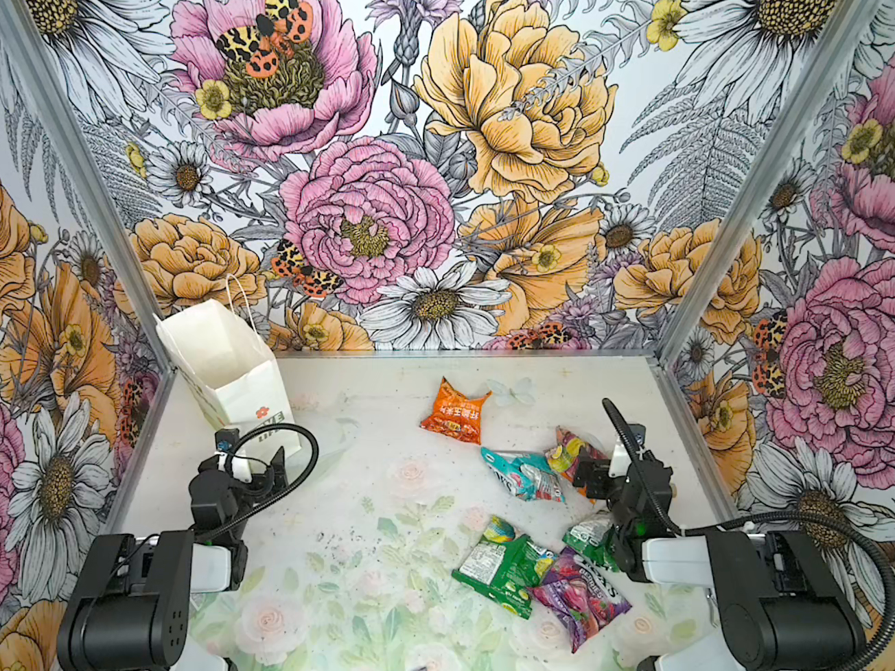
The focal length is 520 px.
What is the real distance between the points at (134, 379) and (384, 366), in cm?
55.2
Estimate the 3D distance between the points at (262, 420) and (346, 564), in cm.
29.5
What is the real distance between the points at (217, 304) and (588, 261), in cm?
74.9
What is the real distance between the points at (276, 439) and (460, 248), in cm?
53.0
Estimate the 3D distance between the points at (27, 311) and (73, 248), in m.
0.173
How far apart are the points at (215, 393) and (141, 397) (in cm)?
43.2
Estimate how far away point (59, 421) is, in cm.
87.4
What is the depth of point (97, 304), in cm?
98.4
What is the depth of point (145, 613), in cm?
45.8
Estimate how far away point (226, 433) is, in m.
0.804
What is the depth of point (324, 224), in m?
1.016
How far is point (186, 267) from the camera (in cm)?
109.1
